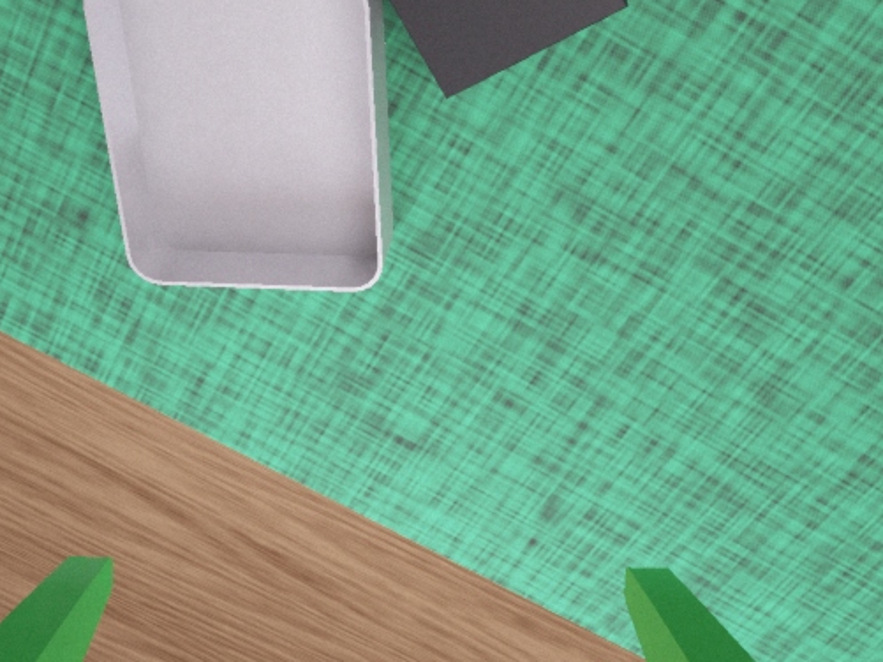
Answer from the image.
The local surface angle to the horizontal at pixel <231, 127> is 0°.
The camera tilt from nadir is 32°.
